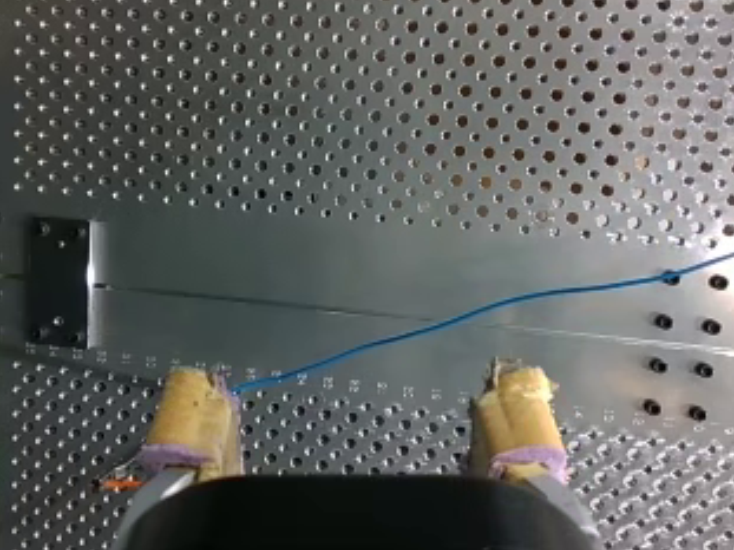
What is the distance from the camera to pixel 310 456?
53.3 centimetres

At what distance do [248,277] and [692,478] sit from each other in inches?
13.51

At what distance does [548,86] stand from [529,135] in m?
0.034

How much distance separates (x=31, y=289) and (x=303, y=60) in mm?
272

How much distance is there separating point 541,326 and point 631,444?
0.339 ft

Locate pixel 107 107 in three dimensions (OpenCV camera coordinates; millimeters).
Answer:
(-191, -123, 522)

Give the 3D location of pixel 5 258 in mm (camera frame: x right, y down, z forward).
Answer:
(-280, -13, 547)

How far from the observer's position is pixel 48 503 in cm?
56.6

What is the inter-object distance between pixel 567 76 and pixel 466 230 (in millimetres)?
120

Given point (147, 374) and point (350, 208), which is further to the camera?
point (147, 374)

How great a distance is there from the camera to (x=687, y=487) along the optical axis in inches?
19.63

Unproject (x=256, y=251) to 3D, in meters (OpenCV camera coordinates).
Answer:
(-0.082, -0.017, 0.521)

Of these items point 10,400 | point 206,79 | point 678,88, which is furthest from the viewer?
point 10,400

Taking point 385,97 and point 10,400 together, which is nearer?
point 385,97

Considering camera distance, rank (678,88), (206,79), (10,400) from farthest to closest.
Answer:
(10,400) → (206,79) → (678,88)

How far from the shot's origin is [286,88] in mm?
504

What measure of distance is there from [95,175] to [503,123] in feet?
0.984

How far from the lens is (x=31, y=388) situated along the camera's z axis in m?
0.557

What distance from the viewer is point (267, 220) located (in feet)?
1.697

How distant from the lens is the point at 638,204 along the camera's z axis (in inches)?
18.99

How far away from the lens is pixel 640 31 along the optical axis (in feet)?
1.544

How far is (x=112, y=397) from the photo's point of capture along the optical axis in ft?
1.803

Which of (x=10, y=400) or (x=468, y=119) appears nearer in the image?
(x=468, y=119)
